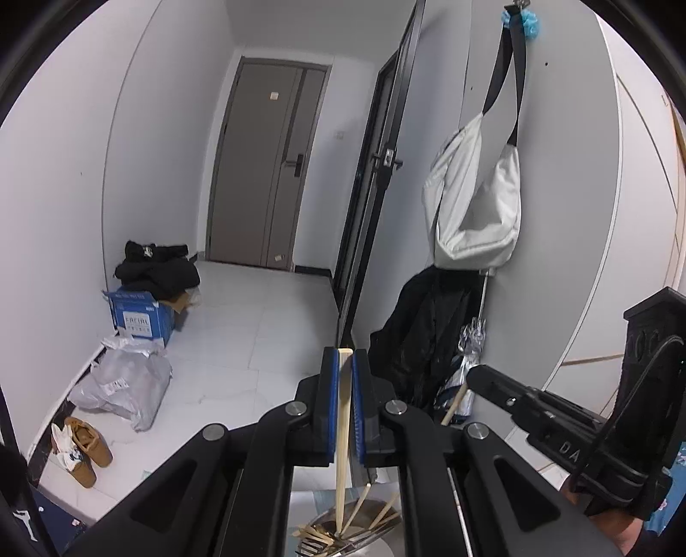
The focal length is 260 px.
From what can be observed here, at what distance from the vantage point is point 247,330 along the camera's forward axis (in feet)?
4.716

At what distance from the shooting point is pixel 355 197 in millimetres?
2022

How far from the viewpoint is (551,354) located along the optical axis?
315mm

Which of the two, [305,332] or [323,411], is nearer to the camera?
[323,411]

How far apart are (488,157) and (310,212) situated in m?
2.011

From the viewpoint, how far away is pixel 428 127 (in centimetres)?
80.6

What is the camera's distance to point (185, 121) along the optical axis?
130.9cm

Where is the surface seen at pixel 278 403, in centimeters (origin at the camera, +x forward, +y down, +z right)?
(99.7, 45.4, -25.7)

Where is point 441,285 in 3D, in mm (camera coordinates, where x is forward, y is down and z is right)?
(496, -13, 198)

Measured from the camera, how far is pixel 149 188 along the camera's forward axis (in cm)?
113.5

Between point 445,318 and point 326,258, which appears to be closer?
point 445,318

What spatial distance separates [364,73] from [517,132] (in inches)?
87.19

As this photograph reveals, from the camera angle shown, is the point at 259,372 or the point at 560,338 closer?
the point at 560,338

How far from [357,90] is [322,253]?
5.320 feet

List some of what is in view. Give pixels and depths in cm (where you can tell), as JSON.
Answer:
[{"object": "pale wooden chopstick", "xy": [341, 446]}, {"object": "blue box", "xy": [139, 315], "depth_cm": 96.4}, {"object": "white bag", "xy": [471, 206], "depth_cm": 44.8}, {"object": "brown door", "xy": [266, 163], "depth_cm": 207.5}]

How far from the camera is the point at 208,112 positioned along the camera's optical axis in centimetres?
160.3

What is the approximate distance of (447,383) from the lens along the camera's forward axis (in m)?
0.464

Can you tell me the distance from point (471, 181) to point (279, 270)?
2214 mm
